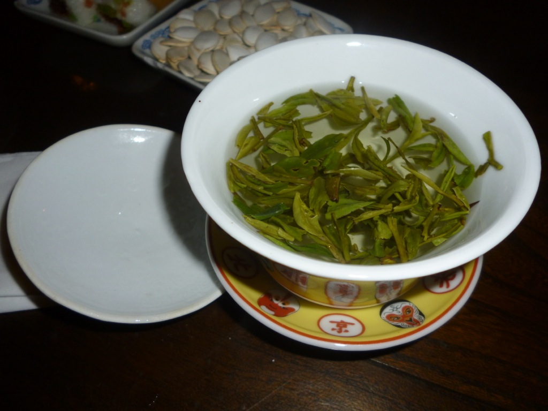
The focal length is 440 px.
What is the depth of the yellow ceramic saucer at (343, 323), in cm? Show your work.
Edges: (206, 248), (475, 287)
True size ~ 11.2 cm
Size in pixels = sqrt((475 - 206)**2 + (287 - 248)**2) = 272 px
Depth = focal length * true size / size in pixels = 440 * 11.2 / 272 = 18.1 cm
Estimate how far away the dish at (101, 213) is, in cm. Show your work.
Edges: (6, 223), (205, 223)
True size ~ 8.4 cm
Size in pixels = 205 - 6 = 199 px
Depth = focal length * true size / size in pixels = 440 * 8.4 / 199 = 18.6 cm
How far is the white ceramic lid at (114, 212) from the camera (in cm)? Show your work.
Edges: (6, 224), (205, 224)
True size ~ 8.4 cm
Size in pixels = 205 - 6 = 199 px
Depth = focal length * true size / size in pixels = 440 * 8.4 / 199 = 18.6 cm
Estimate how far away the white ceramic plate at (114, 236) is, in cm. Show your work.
Edges: (6, 221), (205, 221)
True size ~ 8.4 cm
Size in pixels = 205 - 6 = 199 px
Depth = focal length * true size / size in pixels = 440 * 8.4 / 199 = 18.6 cm
